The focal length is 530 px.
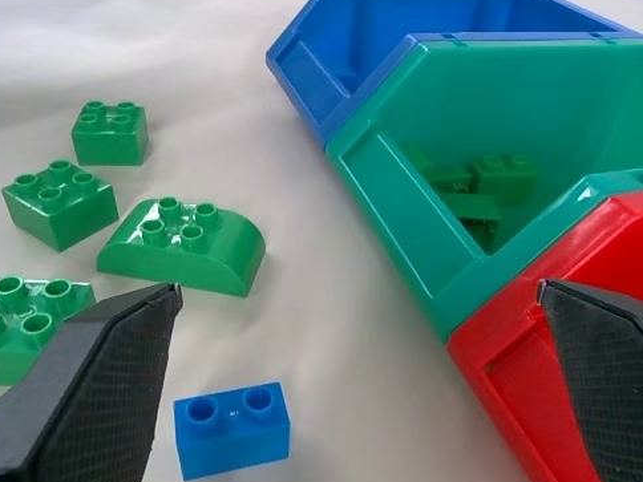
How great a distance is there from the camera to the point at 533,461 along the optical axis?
0.140 m

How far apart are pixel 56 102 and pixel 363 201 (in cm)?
22.7

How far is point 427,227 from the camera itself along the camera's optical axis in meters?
0.194

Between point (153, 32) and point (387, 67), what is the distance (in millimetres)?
296

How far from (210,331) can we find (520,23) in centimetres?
29.2

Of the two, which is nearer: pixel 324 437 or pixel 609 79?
pixel 324 437

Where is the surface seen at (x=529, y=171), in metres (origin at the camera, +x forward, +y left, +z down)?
(0.261, -0.104, -0.035)

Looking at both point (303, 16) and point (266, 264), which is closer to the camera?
point (266, 264)

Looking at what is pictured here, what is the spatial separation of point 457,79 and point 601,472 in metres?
0.189

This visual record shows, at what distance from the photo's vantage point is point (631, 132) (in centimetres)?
27.2

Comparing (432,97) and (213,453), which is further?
(432,97)

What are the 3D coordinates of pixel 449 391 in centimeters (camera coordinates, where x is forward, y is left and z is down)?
(18.2, -4.5, 5.3)

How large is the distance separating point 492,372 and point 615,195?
0.061 meters

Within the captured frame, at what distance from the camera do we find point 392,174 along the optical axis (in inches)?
8.53

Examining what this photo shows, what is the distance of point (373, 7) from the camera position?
32.8cm

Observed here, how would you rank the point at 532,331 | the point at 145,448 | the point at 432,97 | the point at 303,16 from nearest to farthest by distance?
the point at 145,448
the point at 532,331
the point at 432,97
the point at 303,16

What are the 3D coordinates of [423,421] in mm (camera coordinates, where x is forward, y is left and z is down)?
(173, -34, 60)

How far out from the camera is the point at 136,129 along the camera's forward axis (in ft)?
0.902

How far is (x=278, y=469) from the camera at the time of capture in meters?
0.160

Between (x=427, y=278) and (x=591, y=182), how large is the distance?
0.207ft

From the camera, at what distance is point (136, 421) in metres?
0.078

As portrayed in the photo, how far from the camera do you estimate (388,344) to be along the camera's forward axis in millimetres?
199

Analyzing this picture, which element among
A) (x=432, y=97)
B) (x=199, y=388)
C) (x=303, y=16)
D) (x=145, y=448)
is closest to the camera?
(x=145, y=448)
